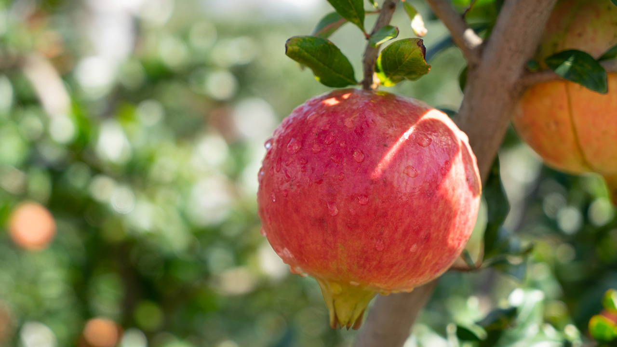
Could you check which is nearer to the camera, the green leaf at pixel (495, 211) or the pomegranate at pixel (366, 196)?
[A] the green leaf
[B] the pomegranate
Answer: [B]
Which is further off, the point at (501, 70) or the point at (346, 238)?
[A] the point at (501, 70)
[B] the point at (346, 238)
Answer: [A]
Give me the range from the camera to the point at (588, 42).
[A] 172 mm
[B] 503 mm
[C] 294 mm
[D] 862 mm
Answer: [C]
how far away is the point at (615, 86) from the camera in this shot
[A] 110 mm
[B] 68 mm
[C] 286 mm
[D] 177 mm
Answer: [C]
